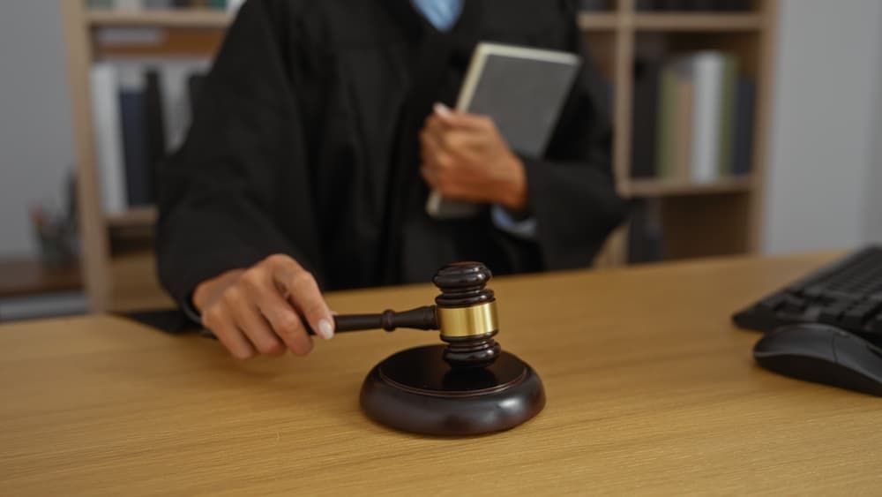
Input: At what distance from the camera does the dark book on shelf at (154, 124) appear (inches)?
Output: Close to 75.5 inches.
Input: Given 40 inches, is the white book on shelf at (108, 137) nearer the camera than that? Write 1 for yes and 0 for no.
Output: 0
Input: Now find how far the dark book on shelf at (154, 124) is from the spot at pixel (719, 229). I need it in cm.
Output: Approximately 115.2 centimeters.
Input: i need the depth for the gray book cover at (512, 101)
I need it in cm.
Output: Somewhere near 140.2 centimeters.
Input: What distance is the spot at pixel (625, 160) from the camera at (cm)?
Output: About 218.4 centimeters.
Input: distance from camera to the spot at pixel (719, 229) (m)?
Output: Somewhere near 2.404 meters.
